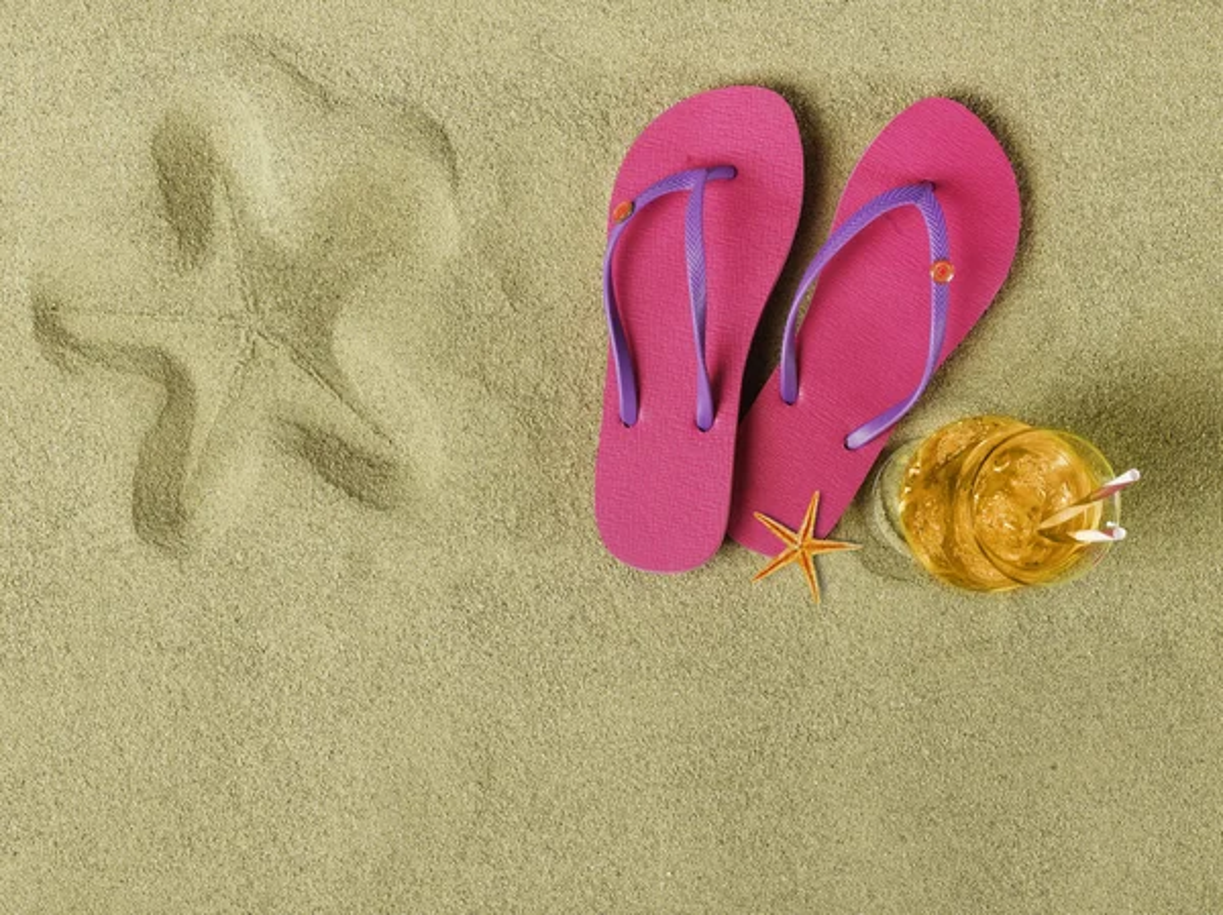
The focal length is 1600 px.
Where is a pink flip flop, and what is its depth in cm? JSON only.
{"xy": [689, 314], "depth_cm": 85.3}
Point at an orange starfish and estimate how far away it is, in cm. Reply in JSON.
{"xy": [800, 547], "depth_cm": 83.9}
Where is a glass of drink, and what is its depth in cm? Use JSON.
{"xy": [997, 504], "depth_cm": 77.4}
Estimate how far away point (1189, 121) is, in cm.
84.7
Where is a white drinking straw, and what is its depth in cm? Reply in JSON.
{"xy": [1091, 502], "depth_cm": 74.4}
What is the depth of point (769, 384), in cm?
84.7
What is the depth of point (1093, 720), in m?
0.848
